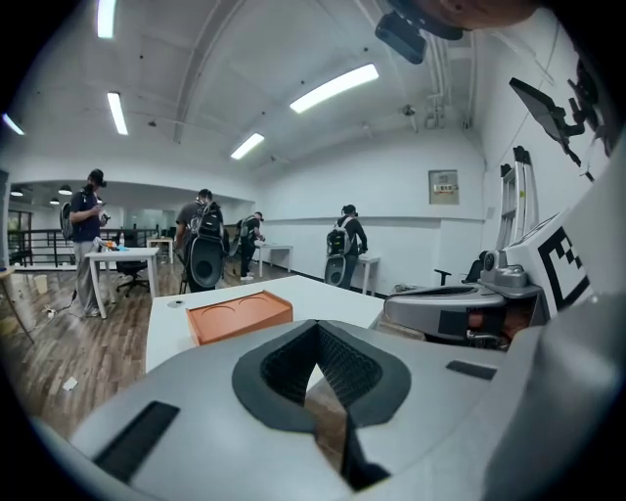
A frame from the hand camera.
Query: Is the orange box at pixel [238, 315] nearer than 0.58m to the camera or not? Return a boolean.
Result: true
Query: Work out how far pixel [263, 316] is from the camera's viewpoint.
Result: 0.32m
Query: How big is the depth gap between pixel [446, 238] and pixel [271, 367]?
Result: 1.76m
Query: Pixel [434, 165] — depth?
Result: 1.78m
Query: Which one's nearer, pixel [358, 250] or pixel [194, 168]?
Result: pixel [358, 250]
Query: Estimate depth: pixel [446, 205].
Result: 1.76m
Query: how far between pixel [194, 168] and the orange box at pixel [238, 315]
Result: 4.58m
